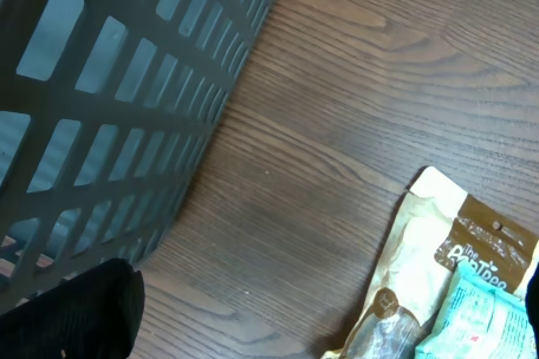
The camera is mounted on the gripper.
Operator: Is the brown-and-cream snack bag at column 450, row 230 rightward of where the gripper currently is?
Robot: yes
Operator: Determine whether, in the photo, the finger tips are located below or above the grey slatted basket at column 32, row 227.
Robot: below
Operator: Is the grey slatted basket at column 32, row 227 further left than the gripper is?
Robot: yes
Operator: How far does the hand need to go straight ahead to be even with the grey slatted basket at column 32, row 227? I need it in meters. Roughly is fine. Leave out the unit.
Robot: 0.04
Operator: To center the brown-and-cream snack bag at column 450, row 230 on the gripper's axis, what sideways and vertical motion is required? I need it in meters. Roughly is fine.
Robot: 0.10 right and 0.12 down
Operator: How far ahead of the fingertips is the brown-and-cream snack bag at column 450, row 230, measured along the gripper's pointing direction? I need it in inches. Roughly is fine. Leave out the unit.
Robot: 7
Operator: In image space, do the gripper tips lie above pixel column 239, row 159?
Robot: no
